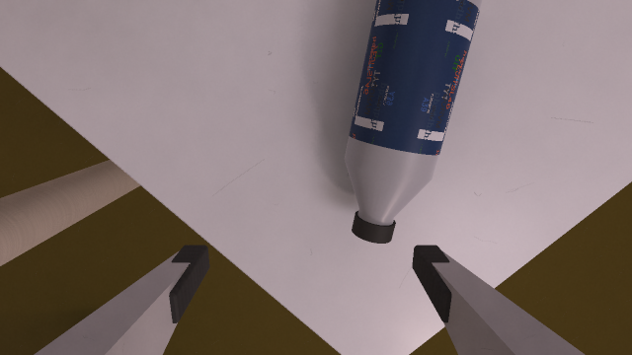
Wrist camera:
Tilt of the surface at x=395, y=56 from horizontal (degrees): 36°
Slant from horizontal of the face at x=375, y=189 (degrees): 38°
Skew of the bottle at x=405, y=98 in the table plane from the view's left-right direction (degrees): 80°
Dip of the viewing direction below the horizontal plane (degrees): 75°
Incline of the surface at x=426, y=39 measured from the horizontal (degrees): 9°
